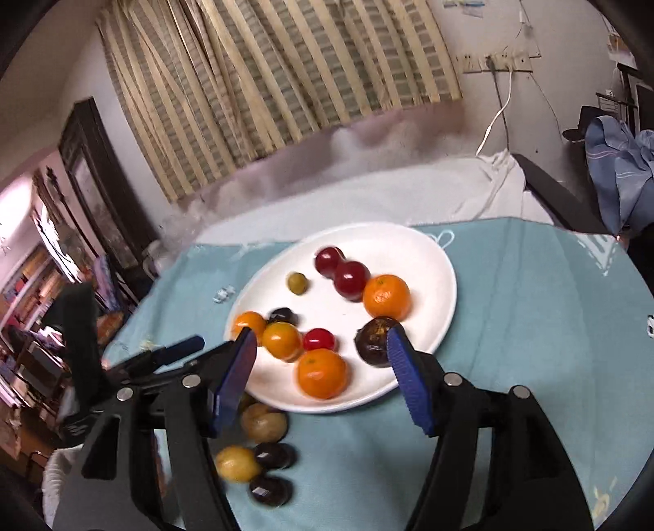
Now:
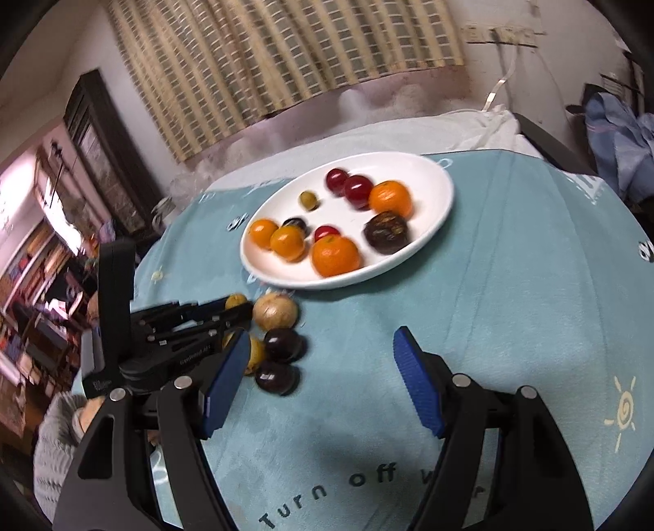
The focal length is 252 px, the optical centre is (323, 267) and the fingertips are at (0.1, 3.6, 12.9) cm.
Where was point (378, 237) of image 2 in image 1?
[372, 352]
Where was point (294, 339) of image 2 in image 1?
[284, 455]
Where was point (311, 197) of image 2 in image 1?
[300, 280]
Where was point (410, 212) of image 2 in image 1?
[407, 310]
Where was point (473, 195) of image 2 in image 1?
[477, 284]
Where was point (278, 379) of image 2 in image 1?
[272, 495]
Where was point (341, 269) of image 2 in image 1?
[330, 393]
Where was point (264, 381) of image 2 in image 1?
[259, 495]
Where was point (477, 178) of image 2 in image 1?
[482, 260]
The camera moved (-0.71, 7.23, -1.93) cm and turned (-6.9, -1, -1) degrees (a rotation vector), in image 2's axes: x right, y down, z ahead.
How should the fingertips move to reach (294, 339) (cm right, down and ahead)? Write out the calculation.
In image 1: (284, 455)
Lens distortion: too large to triangulate
Depth: about 18.8 cm
Right of the camera: about -2.2 cm
Down from the camera: about 5.6 cm
From the fingertips = (right, down, depth) - fingertips = (-2.2, 5.6, 18.8) - (0.1, 3.6, 12.9) = (-2.3, 2.0, 5.9) cm
Would the fingertips close on that exact spot? no
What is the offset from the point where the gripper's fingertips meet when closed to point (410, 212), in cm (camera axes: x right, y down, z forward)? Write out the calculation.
In image 1: (407, 310)
Lens distortion: too large to triangulate
Depth: about 24.7 cm
Right of the camera: about 9.0 cm
Down from the camera: about -5.7 cm
From the fingertips = (right, down, depth) - fingertips = (9.0, -5.7, 24.7) - (0.1, 3.6, 12.9) = (8.9, -9.3, 11.8) cm
Would the fingertips close on that exact spot? no
